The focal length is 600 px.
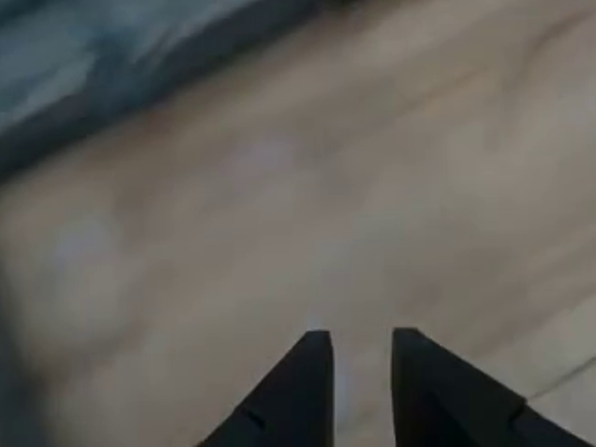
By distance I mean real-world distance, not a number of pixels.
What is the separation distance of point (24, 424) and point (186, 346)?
0.075 meters

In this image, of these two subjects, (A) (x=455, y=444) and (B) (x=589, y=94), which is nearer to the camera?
(A) (x=455, y=444)

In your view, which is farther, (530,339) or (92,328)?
(92,328)

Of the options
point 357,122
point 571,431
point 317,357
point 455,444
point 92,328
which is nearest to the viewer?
point 455,444

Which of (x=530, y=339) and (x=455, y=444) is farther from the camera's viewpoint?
(x=530, y=339)

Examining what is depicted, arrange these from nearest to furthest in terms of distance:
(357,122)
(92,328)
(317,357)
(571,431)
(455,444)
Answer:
1. (455,444)
2. (317,357)
3. (571,431)
4. (92,328)
5. (357,122)

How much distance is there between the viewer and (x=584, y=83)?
0.912ft

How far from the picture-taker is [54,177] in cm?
29.0

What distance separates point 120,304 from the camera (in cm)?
26.4

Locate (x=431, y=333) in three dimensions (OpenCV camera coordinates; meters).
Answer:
(0.055, 0.046, 0.245)

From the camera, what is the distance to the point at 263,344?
251mm

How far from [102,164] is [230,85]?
7.4 cm

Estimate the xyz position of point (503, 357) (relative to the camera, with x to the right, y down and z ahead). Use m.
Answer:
(0.083, 0.055, 0.239)

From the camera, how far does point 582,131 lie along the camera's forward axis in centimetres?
27.0

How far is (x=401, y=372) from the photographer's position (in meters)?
0.092

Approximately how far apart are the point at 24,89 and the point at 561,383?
274mm

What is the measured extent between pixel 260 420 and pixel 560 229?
8.67 inches

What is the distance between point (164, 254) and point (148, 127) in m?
0.067

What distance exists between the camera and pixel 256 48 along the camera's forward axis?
30.1cm

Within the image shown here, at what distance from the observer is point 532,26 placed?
0.292 metres

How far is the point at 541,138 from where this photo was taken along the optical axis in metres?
0.271

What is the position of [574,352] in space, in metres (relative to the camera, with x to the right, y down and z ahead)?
(0.111, 0.052, 0.237)

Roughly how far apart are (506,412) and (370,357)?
6.93 inches
